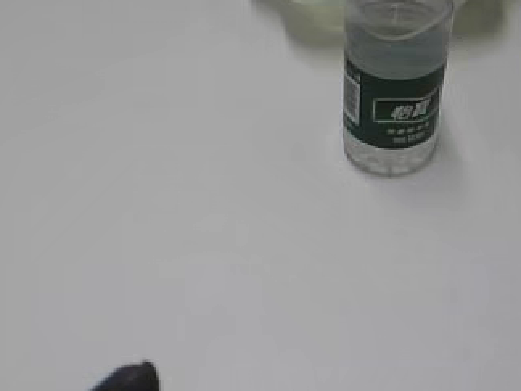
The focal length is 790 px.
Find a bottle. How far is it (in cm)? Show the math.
Location: (397, 20)
Opposite edges: (346, 14), (450, 28)
Size in the image = √((450 − 346)² + (28 − 14)²) = 105 px
True size ≈ 5.5 cm
Distance from the camera = focal length × true size / size in the image = 790 × 5.5 / 105 = 41.4 cm
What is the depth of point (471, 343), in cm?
40.3
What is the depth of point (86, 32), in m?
0.57
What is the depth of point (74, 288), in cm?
42.3
